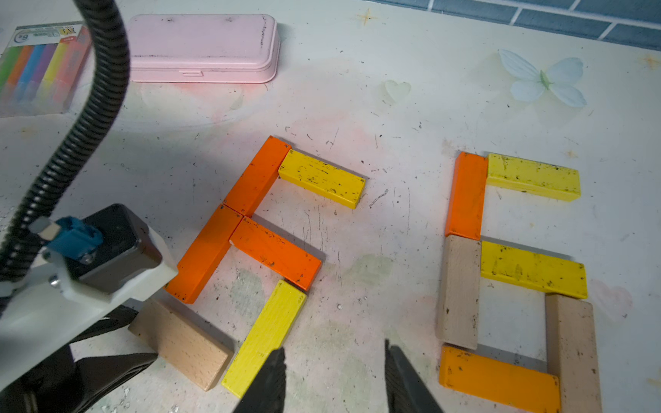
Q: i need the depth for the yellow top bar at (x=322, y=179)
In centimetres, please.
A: 27.5 cm
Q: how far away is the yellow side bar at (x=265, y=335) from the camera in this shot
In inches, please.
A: 8.7 in
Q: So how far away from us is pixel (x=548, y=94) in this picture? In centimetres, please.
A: 32.7 cm
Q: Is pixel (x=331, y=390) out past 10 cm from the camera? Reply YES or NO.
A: YES
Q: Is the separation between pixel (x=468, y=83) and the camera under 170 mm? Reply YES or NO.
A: NO
